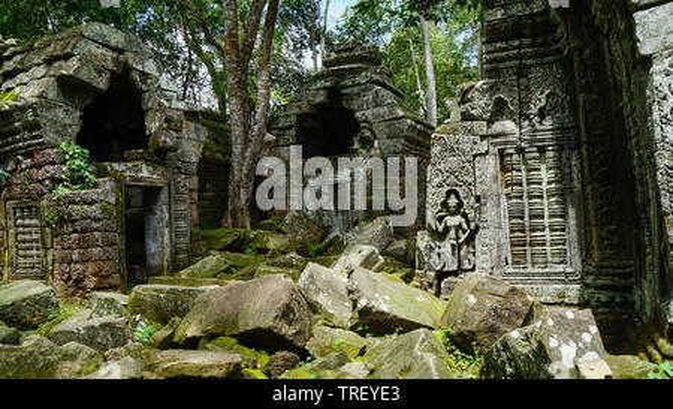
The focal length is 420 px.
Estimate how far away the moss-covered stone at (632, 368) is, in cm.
282.4
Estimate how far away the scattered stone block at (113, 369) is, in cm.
289.5
